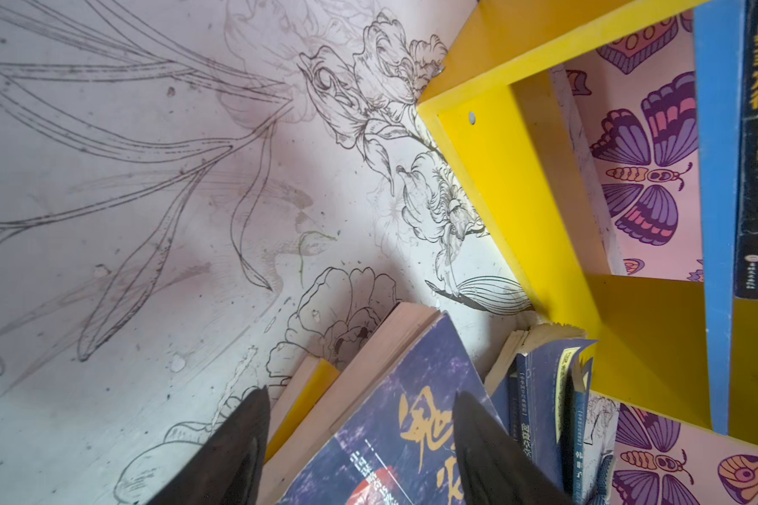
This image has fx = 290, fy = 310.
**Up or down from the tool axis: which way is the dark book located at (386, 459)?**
down

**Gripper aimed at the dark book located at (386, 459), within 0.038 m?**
no

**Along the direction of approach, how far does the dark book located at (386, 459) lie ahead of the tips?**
1.9 cm

